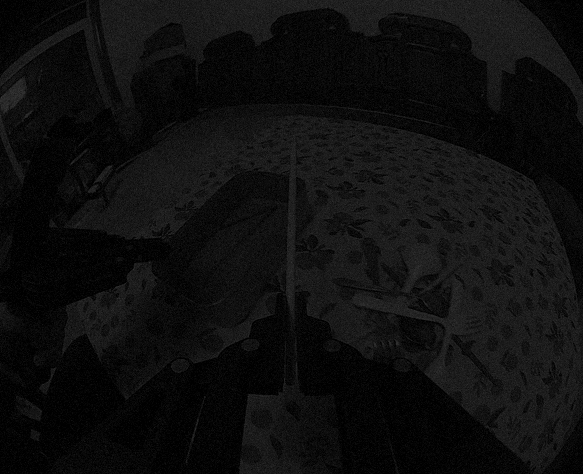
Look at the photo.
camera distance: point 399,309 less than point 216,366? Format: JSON {"estimate": false}
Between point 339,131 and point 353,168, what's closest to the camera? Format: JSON {"estimate": "point 353,168"}
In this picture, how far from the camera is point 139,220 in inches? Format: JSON {"estimate_in": 15.7}
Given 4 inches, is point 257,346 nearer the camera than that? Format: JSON {"estimate": true}
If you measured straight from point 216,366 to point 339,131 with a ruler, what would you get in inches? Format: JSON {"estimate_in": 23.5}
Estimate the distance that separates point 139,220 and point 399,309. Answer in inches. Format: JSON {"estimate_in": 19.2}
